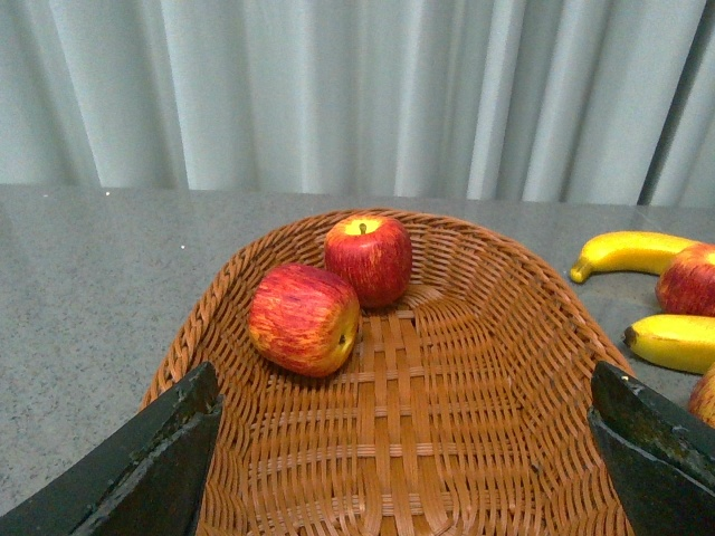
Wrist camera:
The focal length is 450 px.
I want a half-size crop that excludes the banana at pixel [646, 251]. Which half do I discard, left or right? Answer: right
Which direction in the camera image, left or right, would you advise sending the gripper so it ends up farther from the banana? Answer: left
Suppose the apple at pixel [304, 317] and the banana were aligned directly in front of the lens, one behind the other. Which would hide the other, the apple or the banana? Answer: the apple
